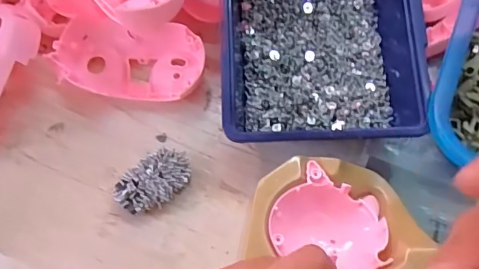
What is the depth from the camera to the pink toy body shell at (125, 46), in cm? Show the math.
Opposite edges: (46, 55), (204, 64)
True size across the line of sight ~ 12.8 cm
Size in the image = sqrt((204 - 46)**2 + (64 - 55)**2) = 158 px
Focal length ~ 450 px
Distance = focal length * true size / size in the image = 450 * 12.8 / 158 = 36.5 cm
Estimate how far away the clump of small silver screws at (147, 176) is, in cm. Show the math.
Opposite edges: (121, 205), (185, 153)
True size across the line of sight ~ 6.1 cm
Size in the image = sqrt((185 - 121)**2 + (205 - 153)**2) = 82 px
Distance = focal length * true size / size in the image = 450 * 6.1 / 82 = 33.5 cm
